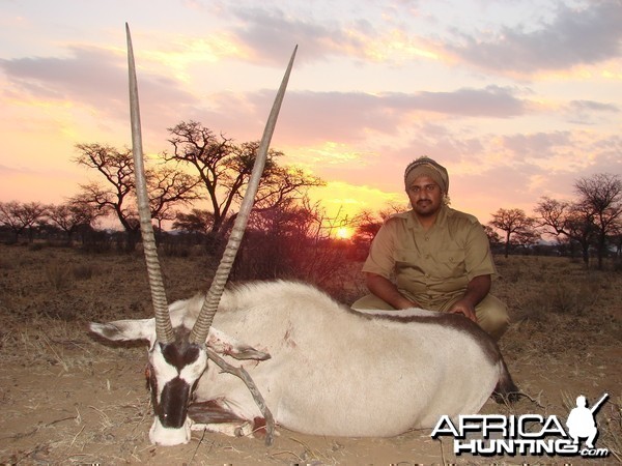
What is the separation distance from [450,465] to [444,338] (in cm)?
78

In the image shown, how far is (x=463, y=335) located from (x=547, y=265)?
1114 inches

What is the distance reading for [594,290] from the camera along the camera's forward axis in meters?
13.4

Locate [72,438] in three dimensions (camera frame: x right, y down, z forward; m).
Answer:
(-1.39, 1.20, 3.28)

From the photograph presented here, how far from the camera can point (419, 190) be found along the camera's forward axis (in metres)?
5.01

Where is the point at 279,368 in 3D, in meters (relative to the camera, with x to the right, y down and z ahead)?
(-0.18, 0.79, 3.29)

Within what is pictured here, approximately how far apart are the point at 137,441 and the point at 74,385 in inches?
53.2

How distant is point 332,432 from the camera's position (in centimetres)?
331

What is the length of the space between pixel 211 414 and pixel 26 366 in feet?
7.75

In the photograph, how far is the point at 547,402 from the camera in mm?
4422

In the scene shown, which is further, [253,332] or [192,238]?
[192,238]

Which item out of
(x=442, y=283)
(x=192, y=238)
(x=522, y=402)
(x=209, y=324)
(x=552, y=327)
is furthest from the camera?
(x=192, y=238)

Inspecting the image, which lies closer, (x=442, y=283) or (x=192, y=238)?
(x=442, y=283)

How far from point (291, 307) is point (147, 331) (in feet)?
2.79

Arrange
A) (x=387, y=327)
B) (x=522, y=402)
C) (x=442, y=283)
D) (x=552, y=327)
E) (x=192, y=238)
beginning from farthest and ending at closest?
(x=192, y=238) → (x=552, y=327) → (x=442, y=283) → (x=522, y=402) → (x=387, y=327)

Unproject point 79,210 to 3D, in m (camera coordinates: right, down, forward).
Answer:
(-14.26, -1.37, 34.78)

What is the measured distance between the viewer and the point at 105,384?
4.40 meters

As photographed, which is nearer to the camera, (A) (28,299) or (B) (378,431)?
(B) (378,431)

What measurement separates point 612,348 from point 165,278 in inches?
337

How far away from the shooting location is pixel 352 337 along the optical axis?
339cm

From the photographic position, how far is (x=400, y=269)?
518cm

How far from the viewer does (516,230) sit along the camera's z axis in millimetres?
49125

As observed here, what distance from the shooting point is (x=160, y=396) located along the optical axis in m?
2.83
